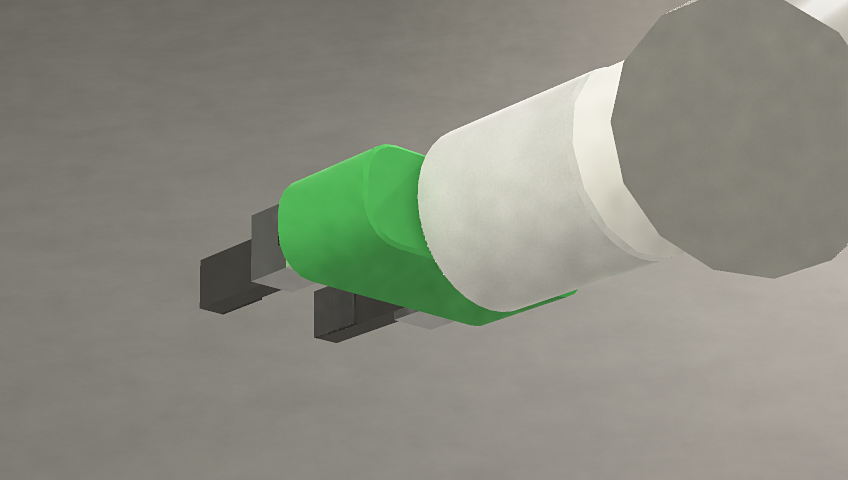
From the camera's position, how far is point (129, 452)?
1368 millimetres

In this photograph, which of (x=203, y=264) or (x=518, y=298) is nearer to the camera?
(x=518, y=298)

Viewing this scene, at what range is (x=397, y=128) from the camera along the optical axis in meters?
2.063

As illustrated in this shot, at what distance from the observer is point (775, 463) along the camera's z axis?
131.5cm

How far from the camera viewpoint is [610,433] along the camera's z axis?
136.7cm

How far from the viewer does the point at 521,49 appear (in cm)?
234.4

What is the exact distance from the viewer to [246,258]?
0.858 meters

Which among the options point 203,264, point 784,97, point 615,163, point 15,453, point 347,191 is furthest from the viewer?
point 15,453

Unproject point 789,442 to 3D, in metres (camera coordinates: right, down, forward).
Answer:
(0.225, 0.125, 1.344)

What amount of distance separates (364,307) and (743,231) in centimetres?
24.7

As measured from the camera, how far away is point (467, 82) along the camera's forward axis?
2218 millimetres

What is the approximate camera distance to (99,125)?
2.115 meters

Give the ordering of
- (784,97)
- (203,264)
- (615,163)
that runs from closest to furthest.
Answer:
(784,97)
(615,163)
(203,264)

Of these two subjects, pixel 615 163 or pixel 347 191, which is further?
pixel 347 191

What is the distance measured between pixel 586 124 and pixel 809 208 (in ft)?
0.315

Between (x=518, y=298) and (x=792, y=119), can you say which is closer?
(x=792, y=119)

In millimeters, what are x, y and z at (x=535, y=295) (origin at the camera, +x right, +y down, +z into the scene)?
(40, 20, 789)

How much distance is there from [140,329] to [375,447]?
11.19 inches

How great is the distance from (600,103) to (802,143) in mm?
91

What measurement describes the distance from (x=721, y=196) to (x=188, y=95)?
5.142 feet

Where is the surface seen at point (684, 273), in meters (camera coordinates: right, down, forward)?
(0.196, 0.025, 1.645)

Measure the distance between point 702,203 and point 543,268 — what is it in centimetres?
9.4

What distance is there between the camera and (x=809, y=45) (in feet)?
2.153
